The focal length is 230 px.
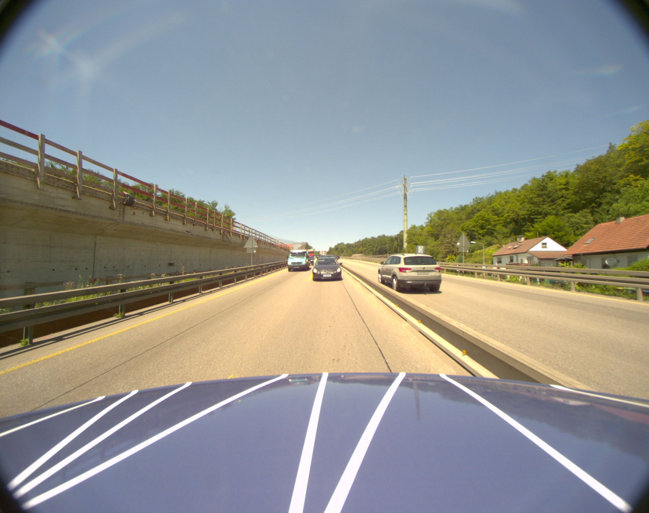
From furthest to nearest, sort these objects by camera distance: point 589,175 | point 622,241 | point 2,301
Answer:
point 589,175 → point 622,241 → point 2,301

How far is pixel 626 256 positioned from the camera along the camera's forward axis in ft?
85.2

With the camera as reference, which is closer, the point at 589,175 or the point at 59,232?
the point at 59,232

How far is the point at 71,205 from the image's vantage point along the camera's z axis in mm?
8136

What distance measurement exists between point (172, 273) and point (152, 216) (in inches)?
189

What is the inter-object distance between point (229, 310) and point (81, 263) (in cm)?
737

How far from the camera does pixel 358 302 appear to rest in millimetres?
8092

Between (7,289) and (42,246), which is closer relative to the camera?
(7,289)

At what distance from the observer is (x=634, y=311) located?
20.7 ft

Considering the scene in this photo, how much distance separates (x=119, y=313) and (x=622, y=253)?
45.3 meters

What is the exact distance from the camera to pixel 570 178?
65.8 metres

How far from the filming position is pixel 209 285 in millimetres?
10512

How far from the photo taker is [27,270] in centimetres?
774

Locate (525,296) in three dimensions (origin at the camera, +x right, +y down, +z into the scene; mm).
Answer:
(7656, 1430, 8742)

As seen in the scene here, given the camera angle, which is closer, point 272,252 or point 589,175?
point 272,252

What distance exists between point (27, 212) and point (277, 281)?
1061 cm

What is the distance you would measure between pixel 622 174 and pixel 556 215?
13.1 m

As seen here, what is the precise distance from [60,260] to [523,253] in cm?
5909

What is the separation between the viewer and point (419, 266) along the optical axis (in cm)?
753

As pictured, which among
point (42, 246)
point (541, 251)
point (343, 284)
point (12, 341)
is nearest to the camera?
point (12, 341)

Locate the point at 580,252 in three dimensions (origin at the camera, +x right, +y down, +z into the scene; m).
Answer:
(34.61, -0.94, 30.94)

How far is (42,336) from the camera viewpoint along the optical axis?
17.3ft

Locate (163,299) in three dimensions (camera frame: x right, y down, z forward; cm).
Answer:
(-543, 134, 764)
